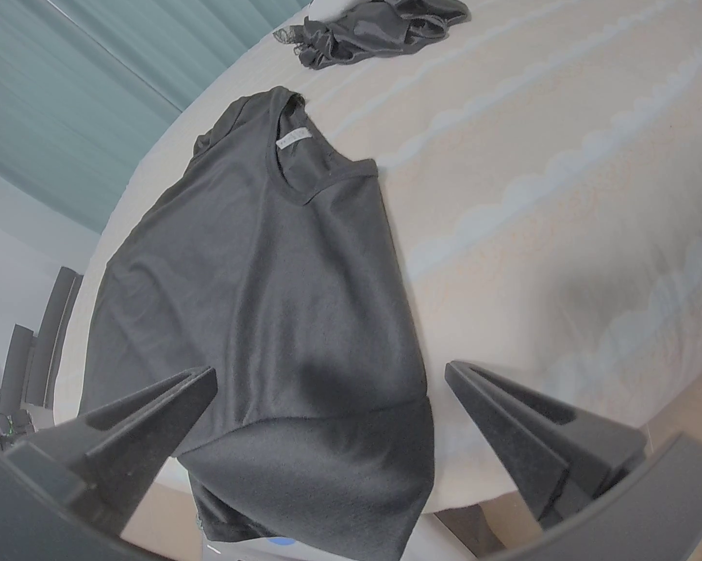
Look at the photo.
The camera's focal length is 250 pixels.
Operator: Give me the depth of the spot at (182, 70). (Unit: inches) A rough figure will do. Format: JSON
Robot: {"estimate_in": 37}
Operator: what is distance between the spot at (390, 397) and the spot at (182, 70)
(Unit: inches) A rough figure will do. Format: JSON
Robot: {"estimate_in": 70}
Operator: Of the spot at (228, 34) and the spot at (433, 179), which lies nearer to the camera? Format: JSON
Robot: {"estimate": "spot at (433, 179)"}
